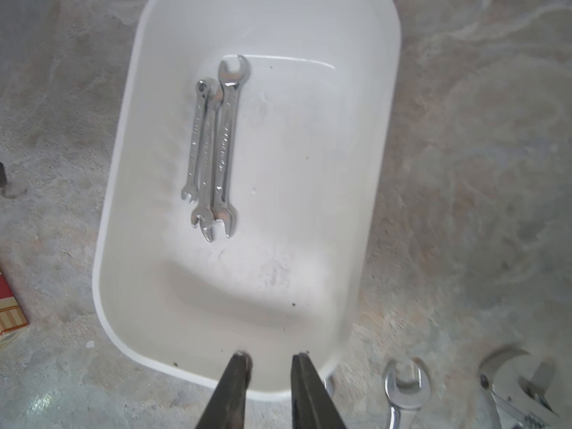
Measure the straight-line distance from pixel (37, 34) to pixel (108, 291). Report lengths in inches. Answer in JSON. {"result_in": 10.9}
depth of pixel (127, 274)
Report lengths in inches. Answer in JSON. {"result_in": 6.9}
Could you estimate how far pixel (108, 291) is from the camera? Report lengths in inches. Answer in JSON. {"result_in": 6.3}
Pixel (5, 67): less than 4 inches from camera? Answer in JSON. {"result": false}
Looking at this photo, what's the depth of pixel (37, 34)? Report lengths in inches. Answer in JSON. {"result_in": 9.5}
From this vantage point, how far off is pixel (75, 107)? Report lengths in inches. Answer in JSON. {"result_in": 9.3}
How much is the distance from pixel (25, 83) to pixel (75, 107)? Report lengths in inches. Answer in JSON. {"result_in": 2.5}
